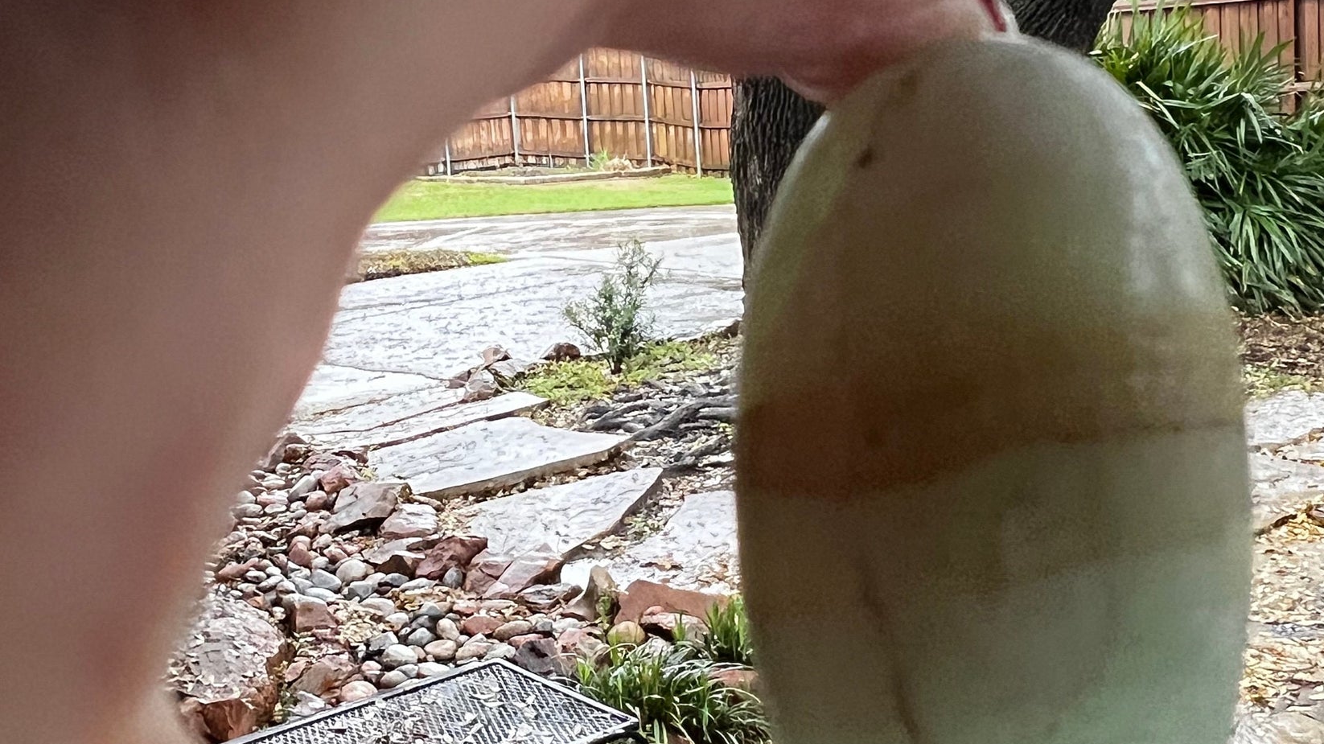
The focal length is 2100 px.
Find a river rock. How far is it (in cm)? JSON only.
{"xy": [228, 669], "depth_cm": 313.0}
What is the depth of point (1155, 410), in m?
1.145
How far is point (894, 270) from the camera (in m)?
1.138
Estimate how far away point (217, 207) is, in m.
1.000
